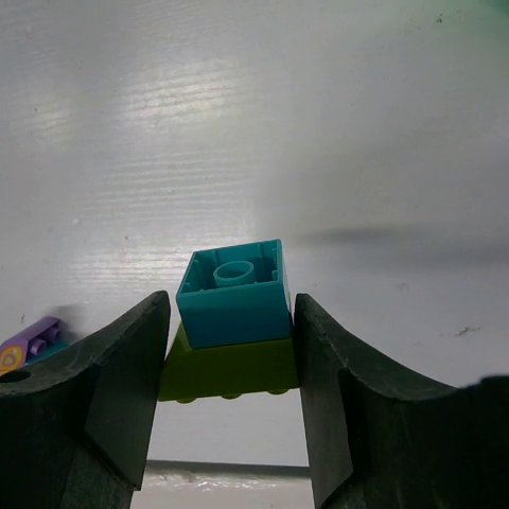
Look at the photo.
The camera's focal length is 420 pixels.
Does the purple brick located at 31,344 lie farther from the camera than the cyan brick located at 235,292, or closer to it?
farther
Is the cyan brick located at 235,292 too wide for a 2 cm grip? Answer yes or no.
yes
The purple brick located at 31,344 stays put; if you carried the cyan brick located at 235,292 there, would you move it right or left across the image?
left
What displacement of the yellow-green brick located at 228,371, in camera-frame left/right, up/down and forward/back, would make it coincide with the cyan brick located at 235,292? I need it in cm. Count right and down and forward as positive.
+0.3, -2.6, -0.7
